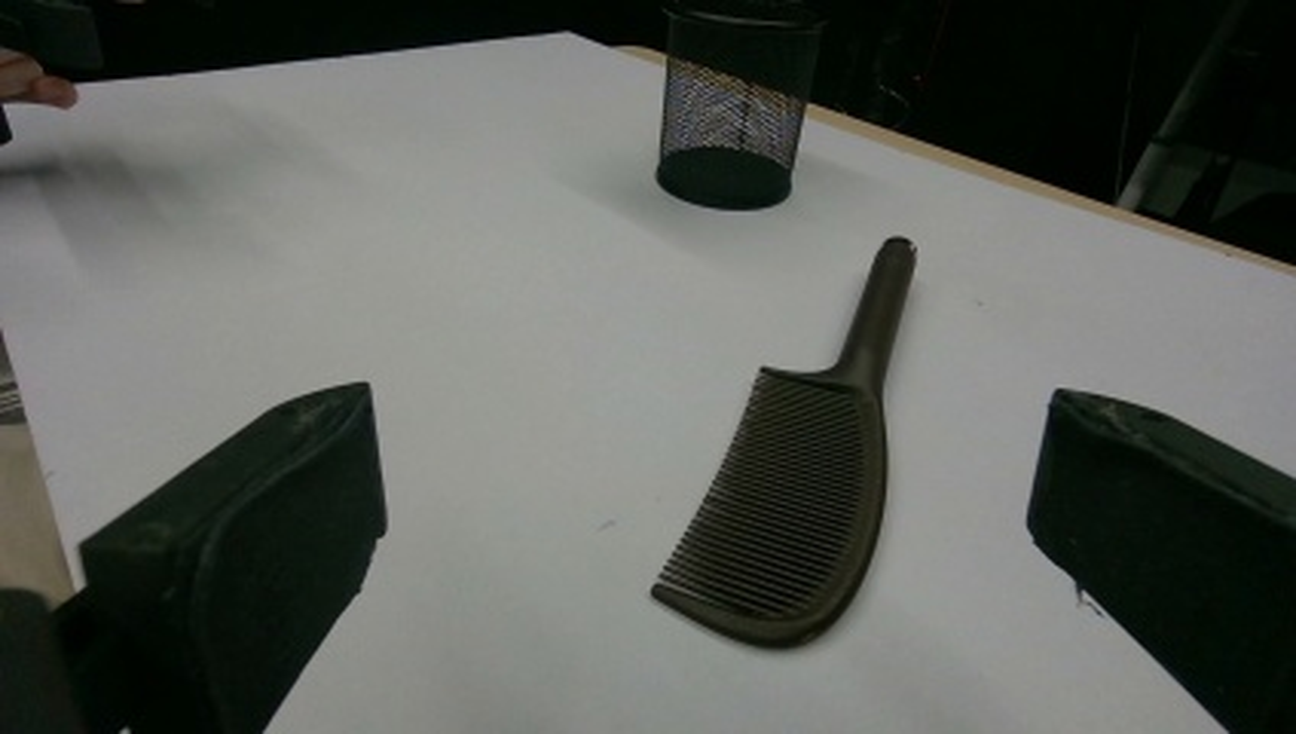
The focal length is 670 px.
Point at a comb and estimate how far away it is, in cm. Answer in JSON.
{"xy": [768, 567], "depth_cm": 18.6}
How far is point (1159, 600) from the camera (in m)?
0.071
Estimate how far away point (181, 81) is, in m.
0.488
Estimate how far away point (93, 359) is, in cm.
24.2
